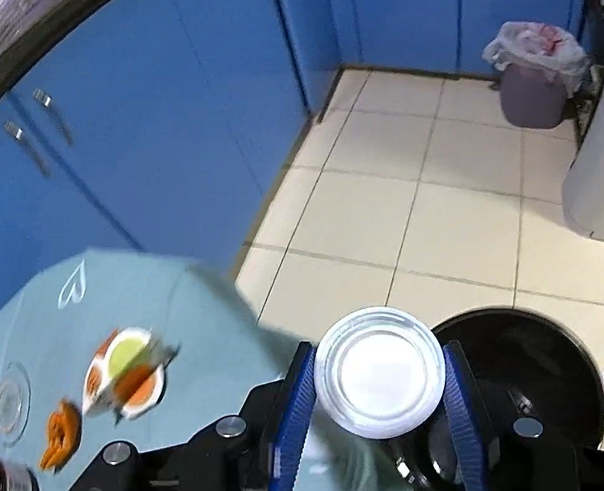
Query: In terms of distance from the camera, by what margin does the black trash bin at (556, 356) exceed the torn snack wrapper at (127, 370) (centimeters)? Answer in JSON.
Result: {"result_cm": 11.2}
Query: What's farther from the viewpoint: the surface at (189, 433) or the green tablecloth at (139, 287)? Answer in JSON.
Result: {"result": "green tablecloth at (139, 287)"}
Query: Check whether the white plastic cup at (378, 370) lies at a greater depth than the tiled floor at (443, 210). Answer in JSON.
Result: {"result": false}
